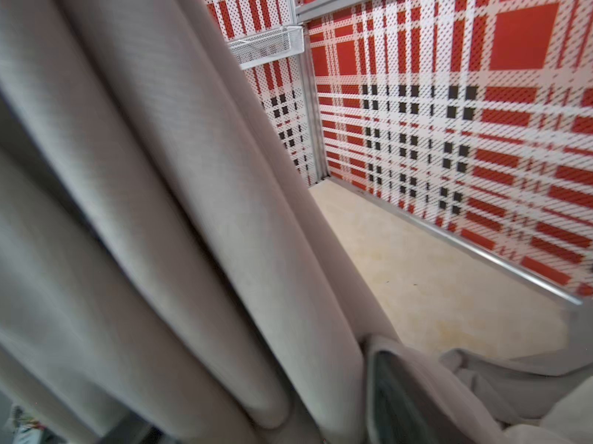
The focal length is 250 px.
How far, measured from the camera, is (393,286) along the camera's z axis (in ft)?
1.602

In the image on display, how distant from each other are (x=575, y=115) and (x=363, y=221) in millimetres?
396

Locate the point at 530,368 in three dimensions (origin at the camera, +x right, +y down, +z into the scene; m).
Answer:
(0.312, 0.183, 0.346)

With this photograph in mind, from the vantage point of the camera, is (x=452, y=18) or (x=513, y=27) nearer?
(x=513, y=27)

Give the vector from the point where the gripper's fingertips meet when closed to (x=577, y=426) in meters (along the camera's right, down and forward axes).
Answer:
(0.310, 0.162, 0.190)

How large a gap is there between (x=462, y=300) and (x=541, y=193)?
20.8 cm

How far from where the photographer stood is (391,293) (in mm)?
478

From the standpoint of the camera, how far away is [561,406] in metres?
0.305

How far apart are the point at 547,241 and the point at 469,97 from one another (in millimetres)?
270

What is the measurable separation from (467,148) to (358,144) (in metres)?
0.304

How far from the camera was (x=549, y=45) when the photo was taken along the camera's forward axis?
13.05 inches

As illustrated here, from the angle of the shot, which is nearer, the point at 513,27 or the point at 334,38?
the point at 513,27

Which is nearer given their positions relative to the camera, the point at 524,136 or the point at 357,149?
the point at 524,136

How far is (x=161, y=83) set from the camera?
48mm

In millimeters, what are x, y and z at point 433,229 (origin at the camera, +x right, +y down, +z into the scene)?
(332, 16, 620)

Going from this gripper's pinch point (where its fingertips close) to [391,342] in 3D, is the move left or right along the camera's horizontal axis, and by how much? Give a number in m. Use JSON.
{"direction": "right", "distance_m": 0.033}

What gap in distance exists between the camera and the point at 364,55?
1.900ft

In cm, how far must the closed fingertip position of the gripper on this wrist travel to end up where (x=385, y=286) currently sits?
44.0

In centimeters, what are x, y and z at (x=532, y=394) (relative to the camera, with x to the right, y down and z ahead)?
(29.5, 20.3, 32.5)

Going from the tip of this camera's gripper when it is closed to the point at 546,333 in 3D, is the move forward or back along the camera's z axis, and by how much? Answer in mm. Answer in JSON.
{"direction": "forward", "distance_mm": 281}

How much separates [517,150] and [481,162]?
0.060m

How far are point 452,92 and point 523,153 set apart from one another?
0.151 m

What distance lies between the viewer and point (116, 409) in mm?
60

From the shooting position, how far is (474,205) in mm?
530

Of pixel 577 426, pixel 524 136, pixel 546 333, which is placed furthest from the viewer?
pixel 524 136

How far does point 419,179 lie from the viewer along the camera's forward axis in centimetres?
61.7

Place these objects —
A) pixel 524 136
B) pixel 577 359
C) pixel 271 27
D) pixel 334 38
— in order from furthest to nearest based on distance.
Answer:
1. pixel 271 27
2. pixel 334 38
3. pixel 524 136
4. pixel 577 359
